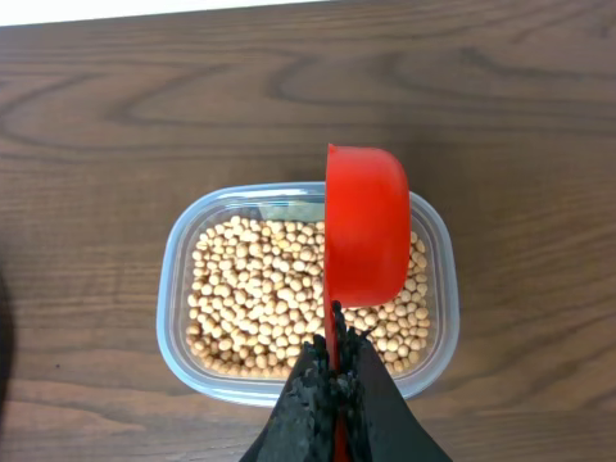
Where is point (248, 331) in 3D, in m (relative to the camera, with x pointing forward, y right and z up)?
(0.236, -0.033, -0.056)

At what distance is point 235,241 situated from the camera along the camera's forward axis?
255 millimetres

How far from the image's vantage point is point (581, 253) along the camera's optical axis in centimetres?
28.5

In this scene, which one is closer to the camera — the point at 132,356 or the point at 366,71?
the point at 132,356

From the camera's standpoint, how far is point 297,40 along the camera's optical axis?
0.367 meters

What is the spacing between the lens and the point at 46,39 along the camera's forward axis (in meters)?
0.391

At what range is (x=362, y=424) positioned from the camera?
0.062m

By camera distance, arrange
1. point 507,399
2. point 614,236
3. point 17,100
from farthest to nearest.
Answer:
1. point 17,100
2. point 614,236
3. point 507,399

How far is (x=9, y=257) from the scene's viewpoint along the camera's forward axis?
1.063ft

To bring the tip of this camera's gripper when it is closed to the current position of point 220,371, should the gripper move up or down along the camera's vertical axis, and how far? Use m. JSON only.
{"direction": "down", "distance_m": 0.040}

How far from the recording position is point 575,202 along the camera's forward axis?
0.977ft

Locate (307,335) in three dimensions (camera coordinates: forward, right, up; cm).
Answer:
(22.8, 0.0, -5.7)

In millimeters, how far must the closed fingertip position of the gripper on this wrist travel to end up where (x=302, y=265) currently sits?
151

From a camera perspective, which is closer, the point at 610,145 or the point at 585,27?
the point at 610,145

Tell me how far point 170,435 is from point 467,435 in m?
0.190

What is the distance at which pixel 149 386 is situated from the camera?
28.4 centimetres

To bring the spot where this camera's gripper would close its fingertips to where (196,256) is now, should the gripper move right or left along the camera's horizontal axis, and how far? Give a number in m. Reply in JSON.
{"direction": "left", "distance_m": 0.068}

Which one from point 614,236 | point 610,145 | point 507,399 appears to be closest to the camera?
point 507,399

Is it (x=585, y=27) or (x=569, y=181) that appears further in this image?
(x=585, y=27)

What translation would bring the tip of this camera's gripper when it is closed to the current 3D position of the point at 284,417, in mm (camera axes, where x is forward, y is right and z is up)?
(-26, -8, 4)

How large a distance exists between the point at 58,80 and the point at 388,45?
11.51 inches

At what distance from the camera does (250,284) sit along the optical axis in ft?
0.795

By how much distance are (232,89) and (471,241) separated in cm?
23.0

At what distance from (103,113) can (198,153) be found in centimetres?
9.6

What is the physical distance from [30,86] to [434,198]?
36.2cm

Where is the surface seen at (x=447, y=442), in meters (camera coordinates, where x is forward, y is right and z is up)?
(0.256, 0.087, -0.132)

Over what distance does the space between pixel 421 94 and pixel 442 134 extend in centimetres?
4.0
